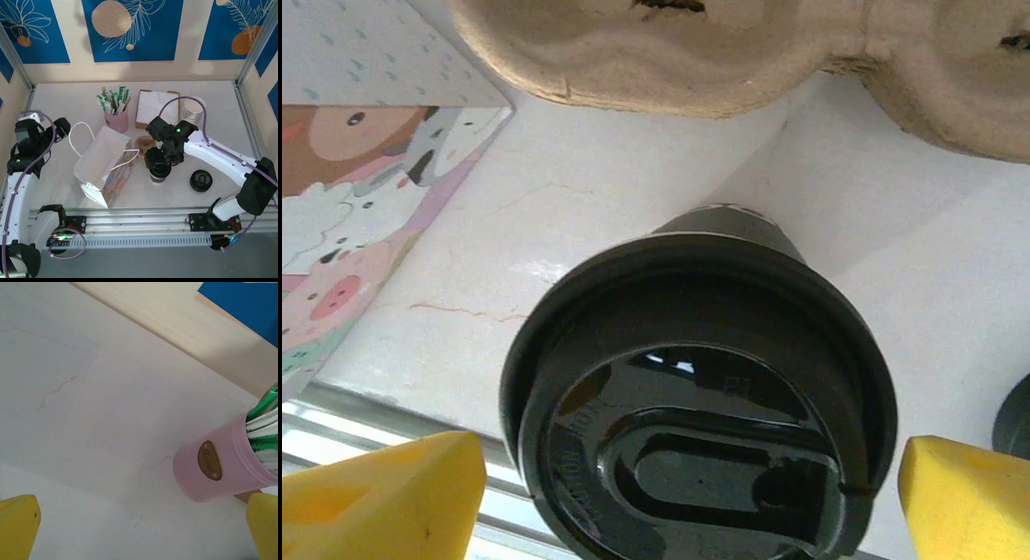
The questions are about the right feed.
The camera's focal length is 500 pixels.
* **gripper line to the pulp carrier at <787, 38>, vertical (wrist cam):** Up by 3 inches.
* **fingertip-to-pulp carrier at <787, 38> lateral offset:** Right by 1 inch.
